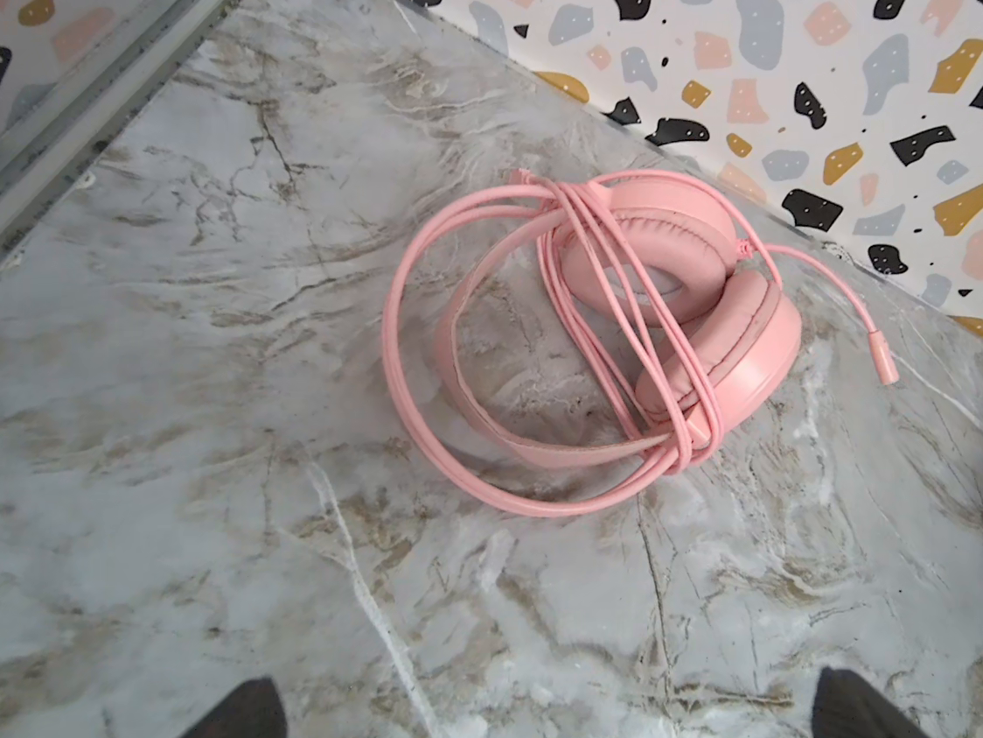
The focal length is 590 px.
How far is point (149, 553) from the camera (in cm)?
23.9
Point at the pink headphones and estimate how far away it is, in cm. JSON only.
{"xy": [618, 221], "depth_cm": 31.7}
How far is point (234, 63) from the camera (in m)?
0.359
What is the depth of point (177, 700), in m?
0.223
